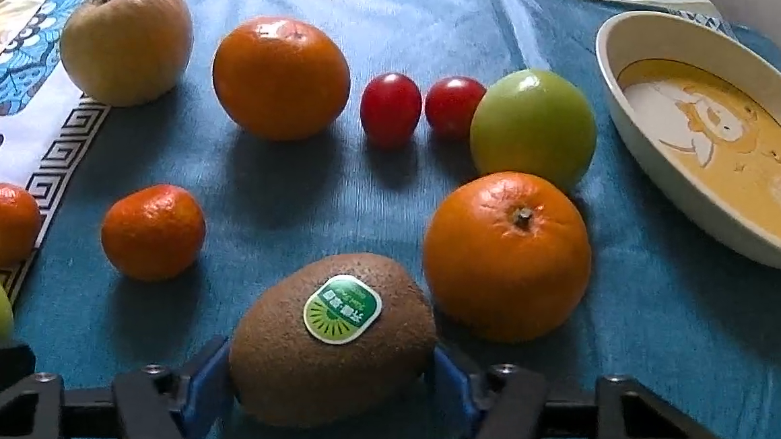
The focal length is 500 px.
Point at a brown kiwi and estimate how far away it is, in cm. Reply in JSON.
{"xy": [291, 378], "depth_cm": 12.0}
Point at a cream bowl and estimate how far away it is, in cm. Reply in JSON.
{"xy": [755, 184], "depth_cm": 20.8}
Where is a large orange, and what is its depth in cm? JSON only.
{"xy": [507, 254], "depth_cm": 14.5}
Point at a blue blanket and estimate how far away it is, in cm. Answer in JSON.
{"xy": [732, 339], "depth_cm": 16.0}
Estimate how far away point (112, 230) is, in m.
0.172
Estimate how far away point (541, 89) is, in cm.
18.0
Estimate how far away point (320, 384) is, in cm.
12.0
